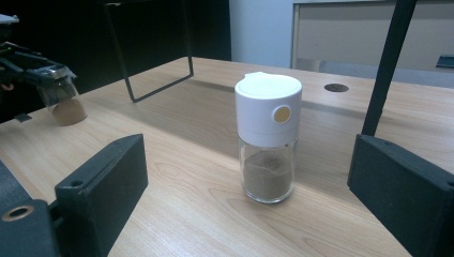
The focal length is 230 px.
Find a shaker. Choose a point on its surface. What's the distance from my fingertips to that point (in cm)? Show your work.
Where the fingertips would meet: at (244, 146), depth ≈ 11.2 cm
Shaker: at (267, 92), depth ≈ 21.2 cm
Ahead = object depth - fingertip depth = 21.2 - 11.2 = 10.0 cm
Right of the fingertips ≈ 2.8 cm
Down from the fingertips ≈ -4.2 cm
Distance = √(ahead² + right² + down²) = √(10.0² + 2.8² + (-4.2)²) = 11.2 cm
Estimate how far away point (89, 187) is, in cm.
6.1
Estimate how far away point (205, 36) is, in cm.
171.9
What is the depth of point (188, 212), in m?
0.268
